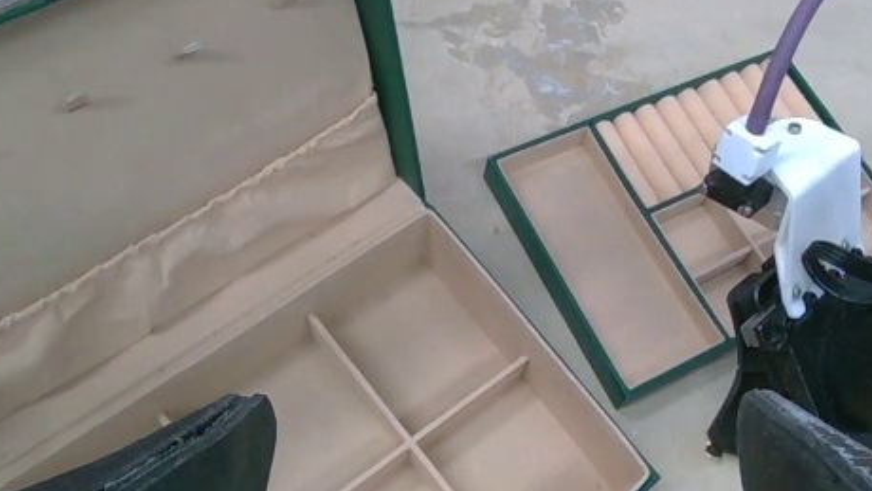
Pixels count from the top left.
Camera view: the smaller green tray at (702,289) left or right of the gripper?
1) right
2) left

1)

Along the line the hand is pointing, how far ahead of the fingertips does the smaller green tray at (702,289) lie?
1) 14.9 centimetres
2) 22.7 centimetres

2)

